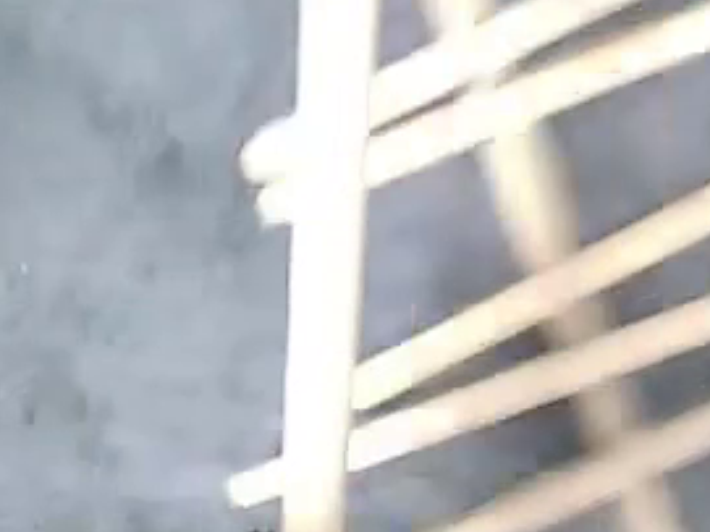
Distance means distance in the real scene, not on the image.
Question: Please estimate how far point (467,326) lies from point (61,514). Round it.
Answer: ~7 centimeters

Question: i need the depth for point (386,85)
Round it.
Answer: ~15 centimeters

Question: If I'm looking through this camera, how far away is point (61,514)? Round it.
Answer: ~17 centimeters

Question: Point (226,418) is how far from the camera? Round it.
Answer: ~17 centimeters

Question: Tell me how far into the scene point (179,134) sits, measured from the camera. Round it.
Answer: ~16 centimeters

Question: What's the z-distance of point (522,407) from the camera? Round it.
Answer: ~16 centimeters

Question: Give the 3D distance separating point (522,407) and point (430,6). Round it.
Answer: ~5 centimeters

